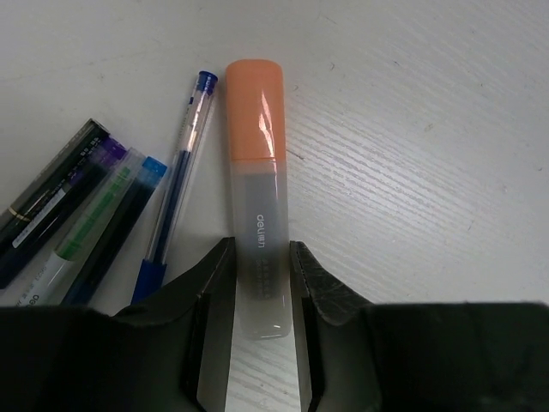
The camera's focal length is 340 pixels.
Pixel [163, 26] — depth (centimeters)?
14.2 cm

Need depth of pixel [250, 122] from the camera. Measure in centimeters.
13.2 cm

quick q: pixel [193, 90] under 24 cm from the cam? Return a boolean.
true

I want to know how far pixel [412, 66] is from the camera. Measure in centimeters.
15.7 cm

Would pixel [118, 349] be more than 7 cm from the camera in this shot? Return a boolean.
false

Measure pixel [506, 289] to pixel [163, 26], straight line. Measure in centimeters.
20.7 cm

